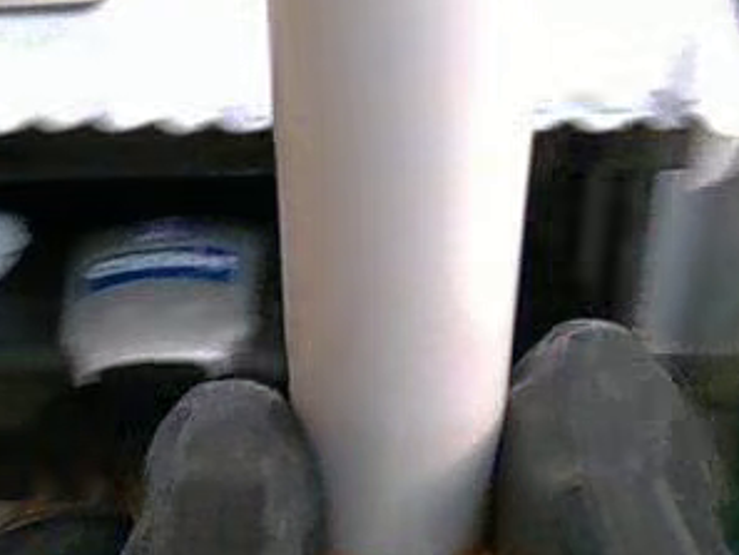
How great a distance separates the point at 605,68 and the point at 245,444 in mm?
851

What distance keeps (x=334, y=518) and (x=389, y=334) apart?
21mm

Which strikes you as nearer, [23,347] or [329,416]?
[329,416]

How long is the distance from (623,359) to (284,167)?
0.126 ft

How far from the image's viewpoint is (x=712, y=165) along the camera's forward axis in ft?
2.966

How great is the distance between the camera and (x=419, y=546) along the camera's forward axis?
96mm

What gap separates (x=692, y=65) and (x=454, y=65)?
2.824ft

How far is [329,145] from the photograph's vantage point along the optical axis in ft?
0.271

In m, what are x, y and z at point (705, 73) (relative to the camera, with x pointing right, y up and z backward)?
(0.278, 0.167, -0.880)

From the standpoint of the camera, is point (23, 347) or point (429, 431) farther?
point (23, 347)

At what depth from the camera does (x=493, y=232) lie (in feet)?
0.281

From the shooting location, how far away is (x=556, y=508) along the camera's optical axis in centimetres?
8.3

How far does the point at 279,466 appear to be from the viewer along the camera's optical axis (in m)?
0.091

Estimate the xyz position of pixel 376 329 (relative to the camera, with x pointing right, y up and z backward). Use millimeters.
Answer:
(1, -5, -87)

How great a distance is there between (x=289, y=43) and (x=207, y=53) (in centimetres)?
86.2

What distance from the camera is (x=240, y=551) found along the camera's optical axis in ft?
0.256

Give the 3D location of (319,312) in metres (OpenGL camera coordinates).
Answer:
(-0.004, -0.003, -0.089)

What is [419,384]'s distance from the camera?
0.290 ft

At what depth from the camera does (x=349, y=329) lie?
0.289ft

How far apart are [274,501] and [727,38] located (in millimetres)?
882

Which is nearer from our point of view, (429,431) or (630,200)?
(429,431)
